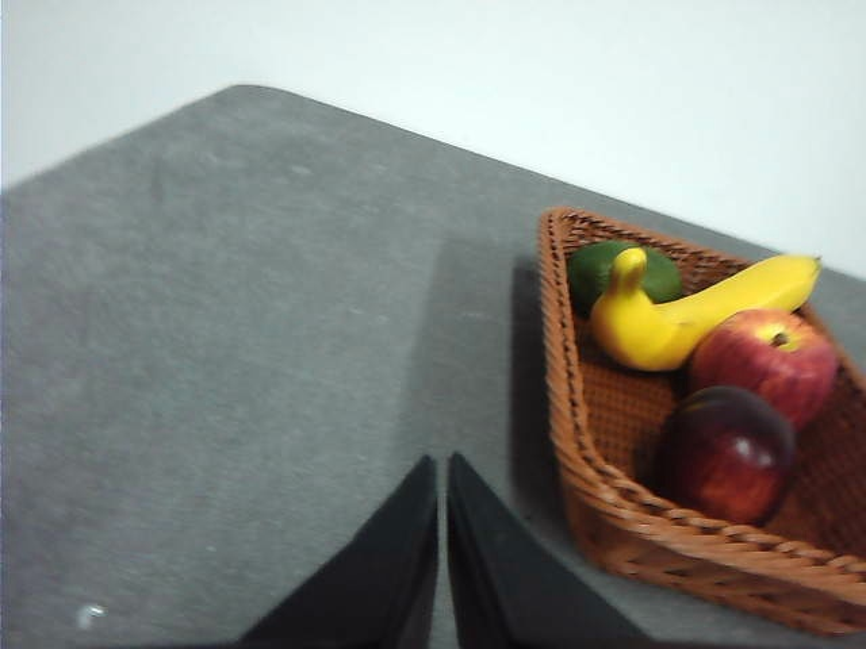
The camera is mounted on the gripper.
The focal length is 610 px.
After a vertical flip of this frame, where would the red fruit at (767, 352) appear: left or right?
right
Would the horizontal pixel coordinate of the centre be larger than that of the basket at (792, 571)?
no
To nudge the red fruit at (767, 352) with the gripper, which way should the gripper head, left or right, from the camera's view?
right
